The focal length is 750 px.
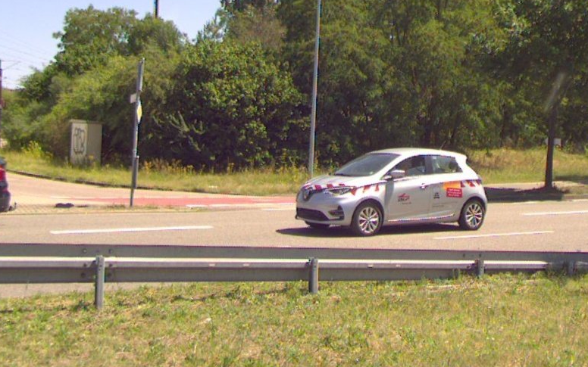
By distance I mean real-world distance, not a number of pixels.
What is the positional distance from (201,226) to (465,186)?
5.23m

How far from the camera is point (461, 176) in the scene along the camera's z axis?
14.7m

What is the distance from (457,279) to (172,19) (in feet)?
128

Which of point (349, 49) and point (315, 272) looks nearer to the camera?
point (315, 272)

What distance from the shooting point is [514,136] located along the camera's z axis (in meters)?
45.5

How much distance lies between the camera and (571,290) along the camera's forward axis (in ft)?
24.2

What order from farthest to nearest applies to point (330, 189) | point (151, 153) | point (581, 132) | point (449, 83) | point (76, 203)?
point (581, 132), point (449, 83), point (151, 153), point (76, 203), point (330, 189)

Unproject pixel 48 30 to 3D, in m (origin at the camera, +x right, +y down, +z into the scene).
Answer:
(-16.27, -9.79, 49.32)

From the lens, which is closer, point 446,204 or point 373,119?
point 446,204

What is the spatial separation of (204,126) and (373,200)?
1848 cm

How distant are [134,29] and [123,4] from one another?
367 inches

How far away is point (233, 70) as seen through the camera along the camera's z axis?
31736 mm

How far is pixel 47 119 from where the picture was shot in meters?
40.4

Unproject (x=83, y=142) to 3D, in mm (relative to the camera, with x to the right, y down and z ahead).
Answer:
(-9544, -1804, 33843)

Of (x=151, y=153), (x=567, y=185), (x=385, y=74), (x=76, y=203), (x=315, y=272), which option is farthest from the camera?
(x=385, y=74)

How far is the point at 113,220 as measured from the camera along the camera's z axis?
14228 mm

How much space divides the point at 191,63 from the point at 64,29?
21.2 m

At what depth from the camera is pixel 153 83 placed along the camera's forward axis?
30699 mm

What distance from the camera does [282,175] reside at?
2761 cm

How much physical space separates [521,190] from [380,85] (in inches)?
413

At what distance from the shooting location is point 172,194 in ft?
70.5

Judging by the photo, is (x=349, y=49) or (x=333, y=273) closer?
(x=333, y=273)

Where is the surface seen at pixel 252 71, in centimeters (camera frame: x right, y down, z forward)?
(-178, -464, 3196)
